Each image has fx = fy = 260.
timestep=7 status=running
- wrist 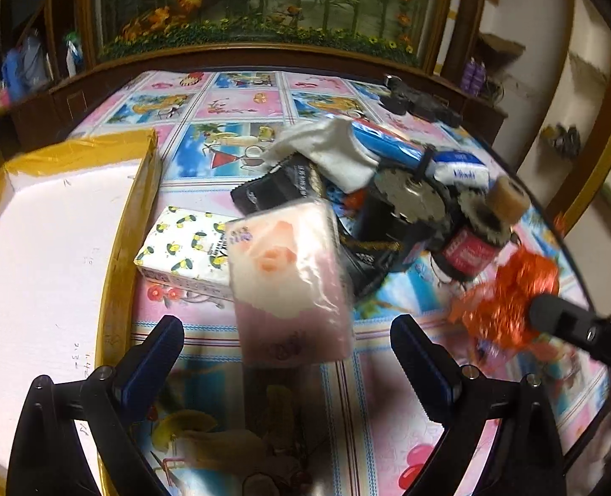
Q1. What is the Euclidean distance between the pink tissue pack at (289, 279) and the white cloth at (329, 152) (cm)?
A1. 10.6

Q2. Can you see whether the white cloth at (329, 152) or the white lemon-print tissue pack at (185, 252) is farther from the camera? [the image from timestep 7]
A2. white cloth

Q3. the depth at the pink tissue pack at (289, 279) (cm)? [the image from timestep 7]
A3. 11.5

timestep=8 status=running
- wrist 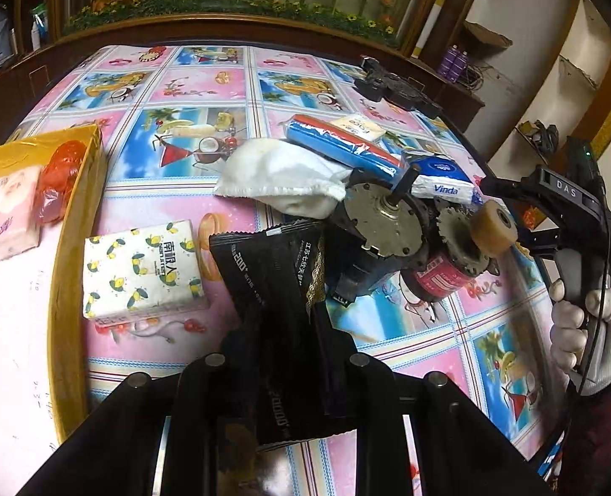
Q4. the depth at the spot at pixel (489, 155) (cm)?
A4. 123.8

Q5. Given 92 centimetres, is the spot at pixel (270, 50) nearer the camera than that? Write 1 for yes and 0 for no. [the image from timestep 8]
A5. 1

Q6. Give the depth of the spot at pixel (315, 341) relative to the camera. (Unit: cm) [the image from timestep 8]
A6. 9.5

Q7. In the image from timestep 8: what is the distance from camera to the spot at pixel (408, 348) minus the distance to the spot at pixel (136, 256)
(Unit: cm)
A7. 4.4

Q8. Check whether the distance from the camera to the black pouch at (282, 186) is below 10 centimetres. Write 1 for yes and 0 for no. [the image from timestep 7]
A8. 0

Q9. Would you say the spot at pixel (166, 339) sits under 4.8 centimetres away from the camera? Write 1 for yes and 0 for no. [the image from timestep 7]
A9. 0

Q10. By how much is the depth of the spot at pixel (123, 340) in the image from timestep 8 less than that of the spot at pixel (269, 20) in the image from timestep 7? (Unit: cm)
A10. 75.4

